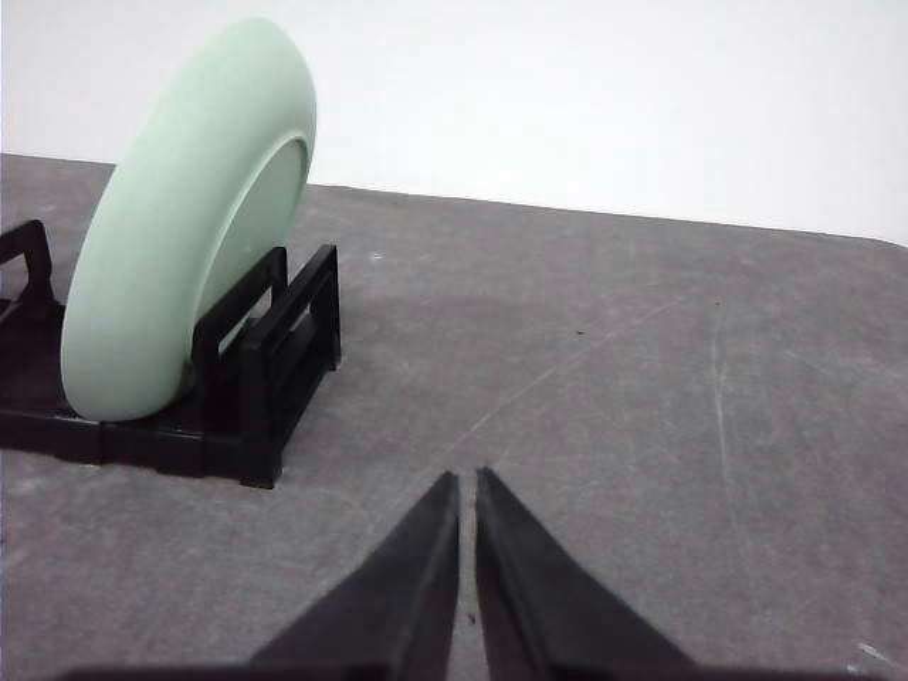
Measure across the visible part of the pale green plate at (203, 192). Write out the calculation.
True size: about 16.8 cm
Edge pixels: (74, 406), (295, 52)
Apparent size = sqrt((295 - 74)^2 + (406 - 52)^2) = 417 px
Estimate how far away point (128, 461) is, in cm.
30.6
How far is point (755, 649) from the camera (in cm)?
24.8
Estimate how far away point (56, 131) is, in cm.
70.9
